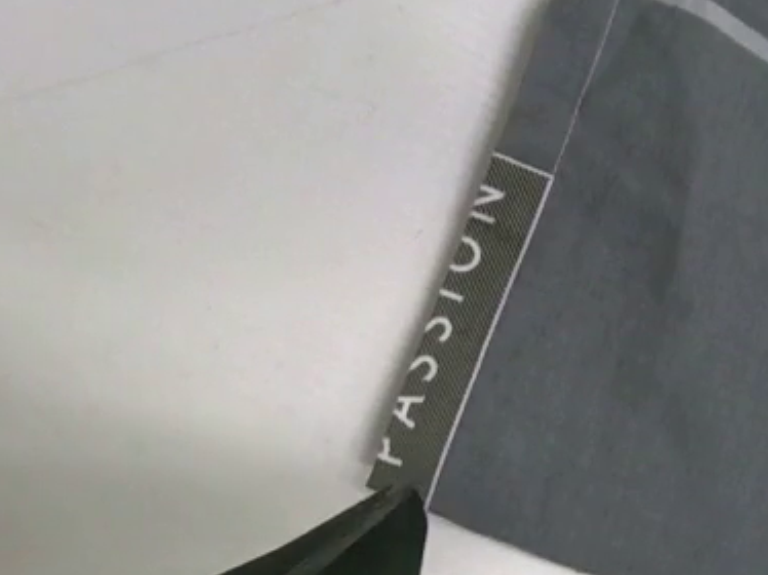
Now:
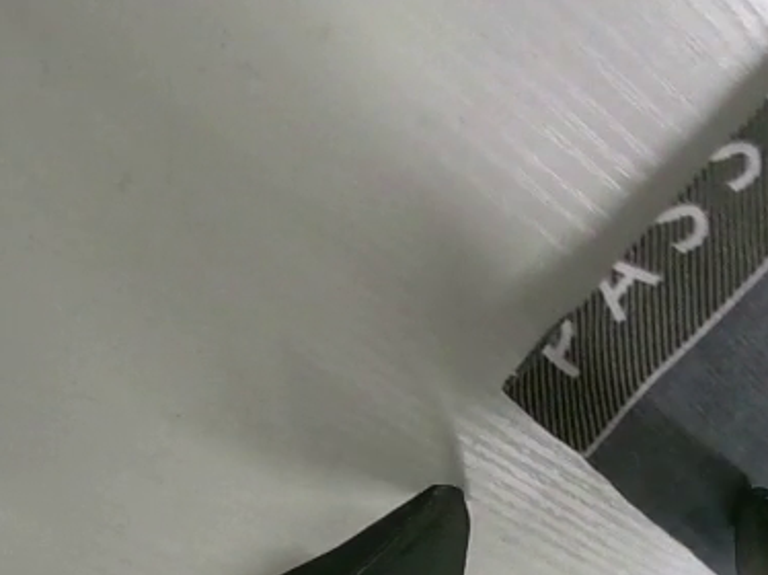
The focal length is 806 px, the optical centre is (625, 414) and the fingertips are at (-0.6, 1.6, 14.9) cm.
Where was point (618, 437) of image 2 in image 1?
[440, 490]
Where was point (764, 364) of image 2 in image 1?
[501, 422]
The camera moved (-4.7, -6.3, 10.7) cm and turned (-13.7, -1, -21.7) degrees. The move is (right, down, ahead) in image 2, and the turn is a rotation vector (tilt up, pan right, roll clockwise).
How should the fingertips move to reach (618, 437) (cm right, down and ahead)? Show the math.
Match in image 1: (440, 490)
Lens distortion: small
With the camera's turn undone = (440, 490) rotated by (13.7, 1, 21.7) degrees = (473, 228)
Parallax in y = 228 - 437 = -209 px
Pixels from centre = 228 - 414 = -186 px
Depth = (focal length * move down - pixels from centre * move ahead) / parallax = (806 * (-6.3) - (-186) * 10.7) / (-209) = (-5077.8 - (-1990.2)) / (-209) = -3087.6 / (-209) = 14.8 cm
Right of the camera = (x - centre x) * depth / focal length = (618 - 625) * 14.8 / 806 = -0.1 cm
Down from the camera = (y - centre y) * depth / focal length = (437 - 414) * 14.8 / 806 = 0.4 cm
Offset = (right, down, depth) - fingertips = (-0.1, 0.4, 14.8) - (-0.6, 1.6, 14.9) = (0.5, -1.2, -0.1) cm
Between the fingers? maybe
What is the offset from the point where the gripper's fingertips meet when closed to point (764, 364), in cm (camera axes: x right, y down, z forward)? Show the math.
Match in image 1: (501, 422)
Lens distortion: small
With the camera's turn undone = (501, 422) rotated by (13.7, 1, 21.7) degrees = (554, 185)
Parallax in x = 554 - 764 = -210 px
Pixels from centre = 554 - 625 = -71 px
Depth = (focal length * move right - pixels from centre * move ahead) / parallax = (806 * (-4.7) - (-71) * 10.7) / (-210) = (-3788.2 - (-759.7)) / (-210) = -3028.5 / (-210) = 14.4 cm
Right of the camera = (x - centre x) * depth / focal length = (764 - 625) * 14.4 / 806 = 2.5 cm
Down from the camera = (y - centre y) * depth / focal length = (364 - 414) * 14.4 / 806 = -0.9 cm
Offset = (right, down, depth) - fingertips = (2.5, -0.9, 14.4) - (-0.6, 1.6, 14.9) = (3.1, -2.5, -0.5) cm
Between the fingers? no
